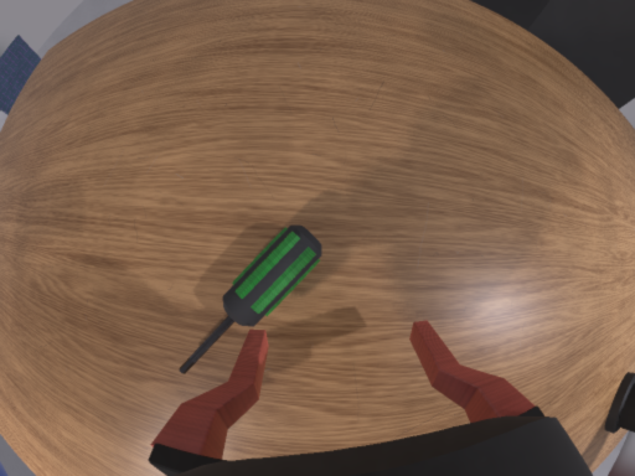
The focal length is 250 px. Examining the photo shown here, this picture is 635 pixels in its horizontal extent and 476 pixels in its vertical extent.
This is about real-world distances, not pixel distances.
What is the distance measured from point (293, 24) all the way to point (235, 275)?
193mm

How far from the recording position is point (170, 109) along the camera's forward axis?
0.416 feet

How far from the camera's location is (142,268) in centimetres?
10.9

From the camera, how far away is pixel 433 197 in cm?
12.1

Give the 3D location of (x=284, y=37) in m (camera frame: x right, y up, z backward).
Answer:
(-0.025, 0.150, -0.141)

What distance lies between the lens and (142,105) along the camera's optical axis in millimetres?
128

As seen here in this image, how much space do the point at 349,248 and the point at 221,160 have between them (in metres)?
0.081

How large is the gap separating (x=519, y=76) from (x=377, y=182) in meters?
0.223

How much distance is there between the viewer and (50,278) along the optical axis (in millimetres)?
103

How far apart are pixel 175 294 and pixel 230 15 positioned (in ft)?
0.763

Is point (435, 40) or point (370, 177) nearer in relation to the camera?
point (370, 177)

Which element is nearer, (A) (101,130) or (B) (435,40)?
(A) (101,130)

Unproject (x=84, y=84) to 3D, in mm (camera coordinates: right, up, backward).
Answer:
(-237, 156, -135)

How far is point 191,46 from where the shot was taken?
139 millimetres

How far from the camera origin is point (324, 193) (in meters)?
0.119

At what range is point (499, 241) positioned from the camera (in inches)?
4.68

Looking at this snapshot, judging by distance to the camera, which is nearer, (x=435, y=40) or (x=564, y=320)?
(x=564, y=320)

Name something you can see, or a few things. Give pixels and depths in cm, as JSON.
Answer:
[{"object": "screwdriver", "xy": [264, 283], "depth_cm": 9.2}]
